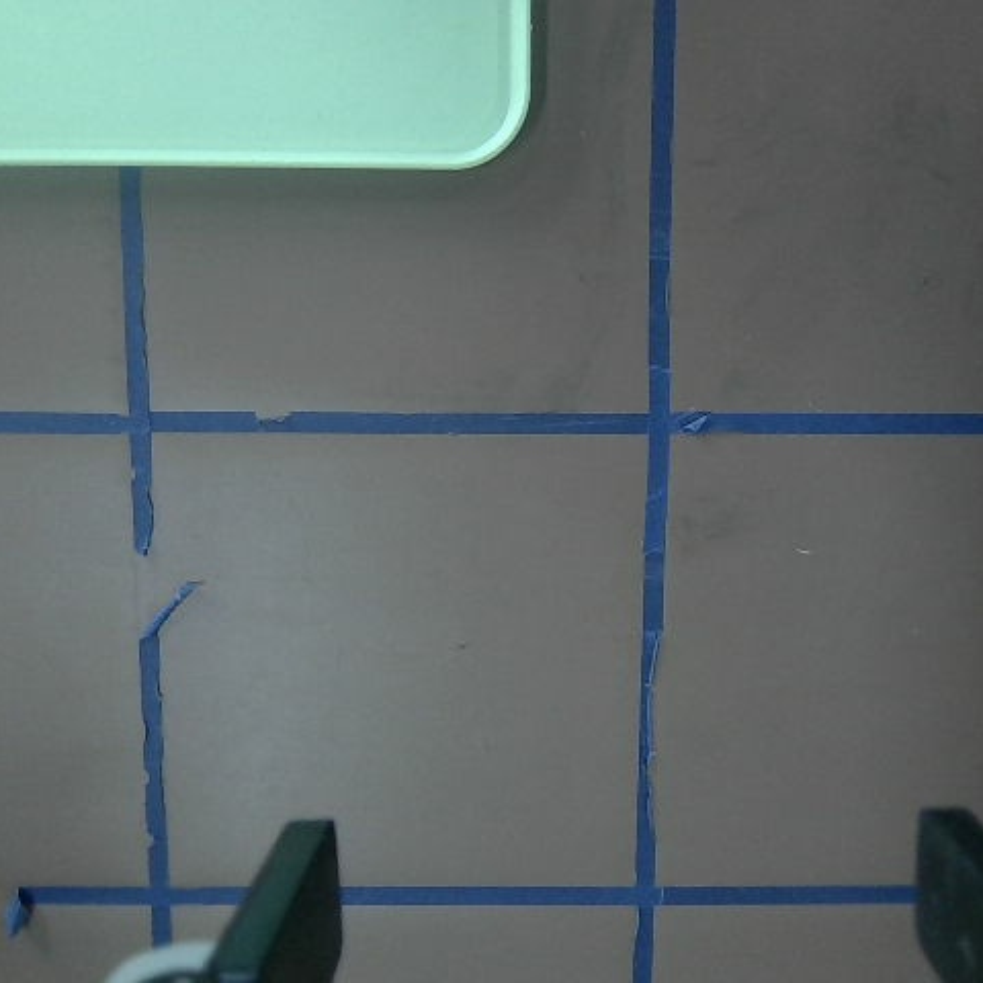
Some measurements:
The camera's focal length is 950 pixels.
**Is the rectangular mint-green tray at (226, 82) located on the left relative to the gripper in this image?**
Yes.

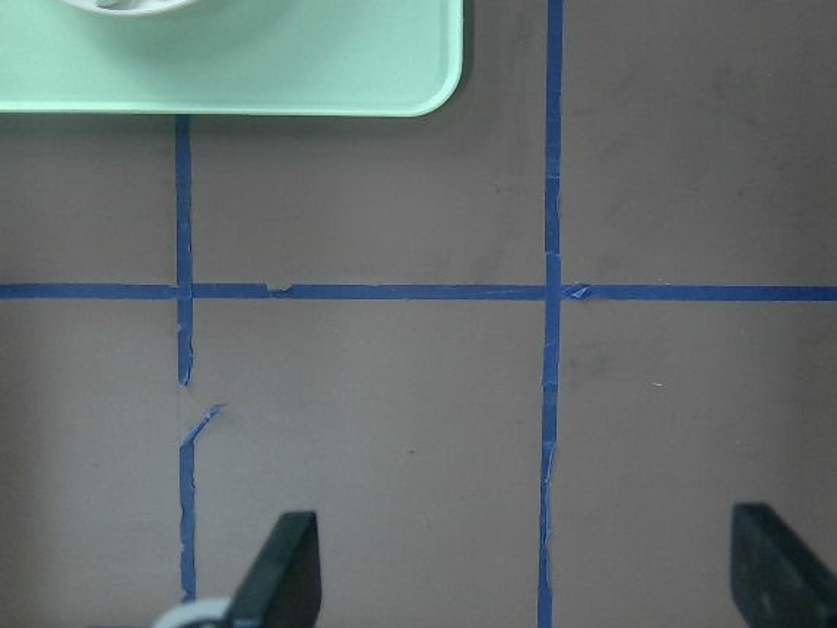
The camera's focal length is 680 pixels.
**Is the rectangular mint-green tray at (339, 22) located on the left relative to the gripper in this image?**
Yes.

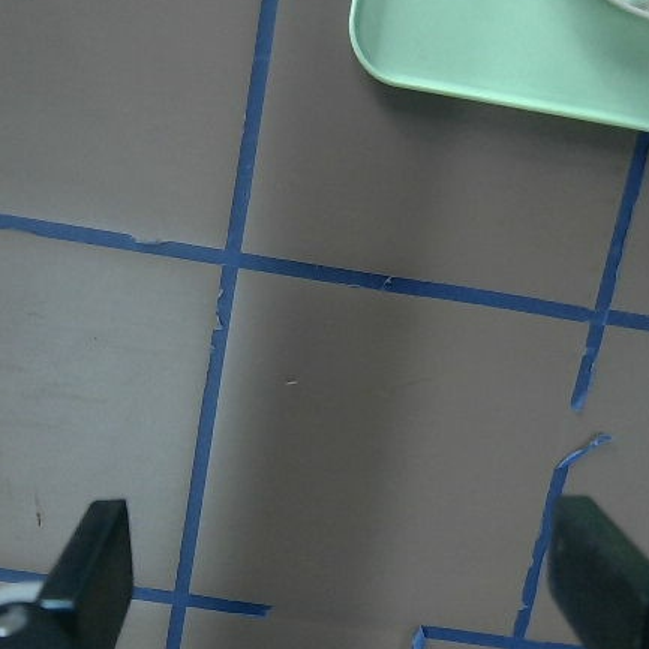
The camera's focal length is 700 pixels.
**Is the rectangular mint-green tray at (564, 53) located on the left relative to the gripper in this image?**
No.

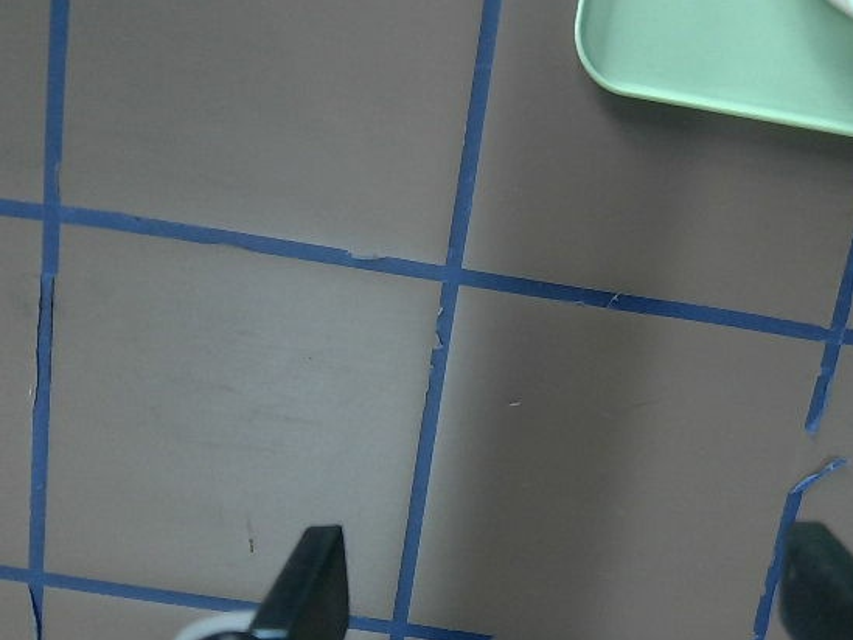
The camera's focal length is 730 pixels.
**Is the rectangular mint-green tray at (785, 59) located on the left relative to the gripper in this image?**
No.

